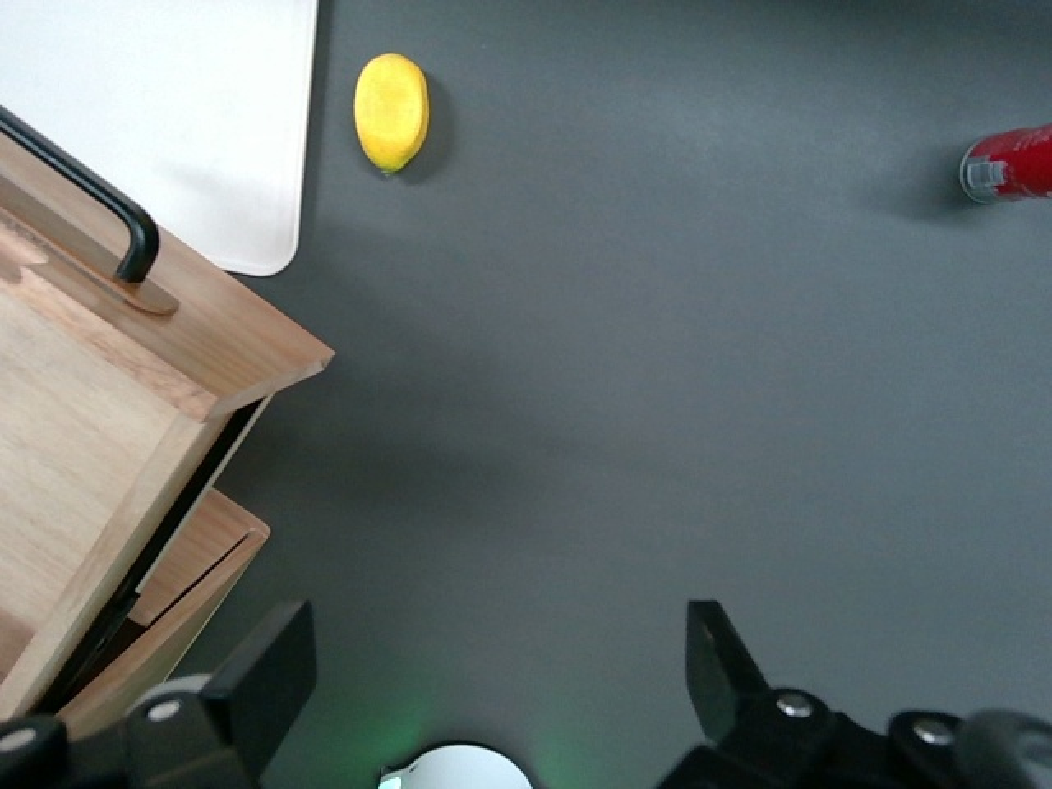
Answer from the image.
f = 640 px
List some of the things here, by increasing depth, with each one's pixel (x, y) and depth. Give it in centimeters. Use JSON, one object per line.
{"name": "wooden drawer cabinet", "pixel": [122, 406], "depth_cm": 36.9}
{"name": "red soda can", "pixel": [1013, 165], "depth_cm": 45.6}
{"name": "yellow mango", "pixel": [392, 102], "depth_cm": 47.9}
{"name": "white tray", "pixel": [198, 112], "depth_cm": 52.3}

